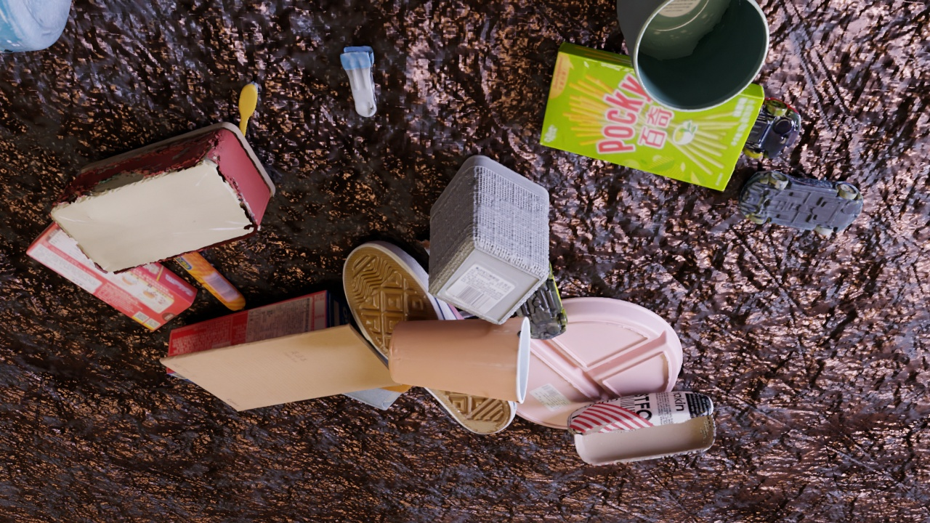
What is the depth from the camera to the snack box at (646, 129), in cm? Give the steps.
Edge pixels: (548, 94), (747, 139)
Actual size parallel to the image plane ≈ 16.2 cm
Apparent size = sqrt((747 - 548)^2 + (139 - 94)^2) = 204 px
Focal length ≈ 670 px
Depth = focal length * actual size / apparent size = 670 * 16.2 / 204 = 53.2 cm
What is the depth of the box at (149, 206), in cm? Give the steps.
Edge pixels: (65, 232), (264, 168)
Actual size parallel to the image plane ≈ 18.2 cm
Apparent size = sqrt((264 - 65)^2 + (232 - 168)^2) = 209 px
Depth = focal length * actual size / apparent size = 670 * 18.2 / 209 = 58.3 cm
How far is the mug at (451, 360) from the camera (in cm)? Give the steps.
Edge pixels: (389, 349), (529, 361)
Actual size parallel to the image plane ≈ 13.0 cm
Apparent size = sqrt((529 - 389)^2 + (361 - 349)^2) = 141 px
Depth = focal length * actual size / apparent size = 670 * 13.0 / 141 = 61.8 cm
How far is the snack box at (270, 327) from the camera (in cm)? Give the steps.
Edge pixels: (168, 344), (346, 305)
Actual size parallel to the image plane ≈ 20.0 cm
Apparent size = sqrt((346 - 168)^2 + (344 - 305)^2) = 182 px
Depth = focal length * actual size / apparent size = 670 * 20.0 / 182 = 73.6 cm
